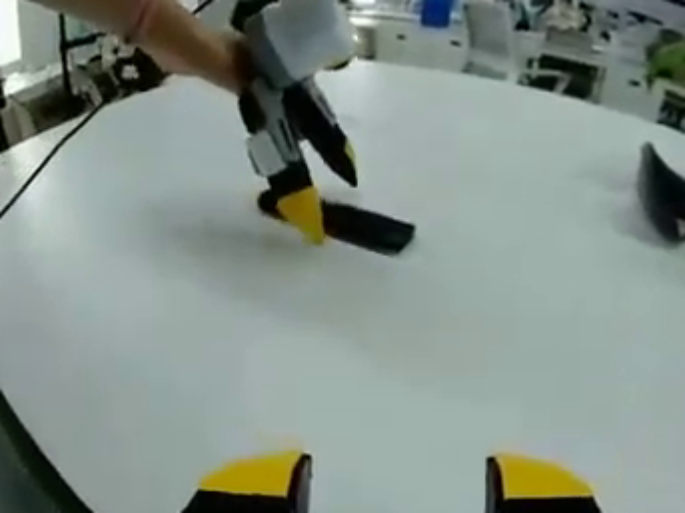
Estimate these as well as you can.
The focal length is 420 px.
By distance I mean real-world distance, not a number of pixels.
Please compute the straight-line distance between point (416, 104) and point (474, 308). 53.8 cm
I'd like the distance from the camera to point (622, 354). 23.7 cm
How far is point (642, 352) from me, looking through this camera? 23.5 cm
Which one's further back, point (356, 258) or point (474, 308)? Point (356, 258)
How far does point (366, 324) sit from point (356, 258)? 7.4 cm
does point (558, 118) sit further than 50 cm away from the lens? Yep
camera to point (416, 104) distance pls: 72.0 cm
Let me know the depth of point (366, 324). 27.3 cm
